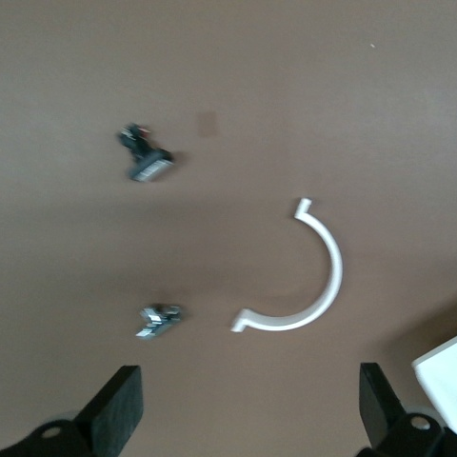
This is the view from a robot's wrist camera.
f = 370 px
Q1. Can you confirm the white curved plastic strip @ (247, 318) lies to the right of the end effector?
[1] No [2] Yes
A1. [1] No

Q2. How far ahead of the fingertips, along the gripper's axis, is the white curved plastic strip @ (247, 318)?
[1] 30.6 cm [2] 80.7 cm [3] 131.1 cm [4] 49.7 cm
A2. [1] 30.6 cm

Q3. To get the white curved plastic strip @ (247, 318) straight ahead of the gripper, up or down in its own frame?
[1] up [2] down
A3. [2] down

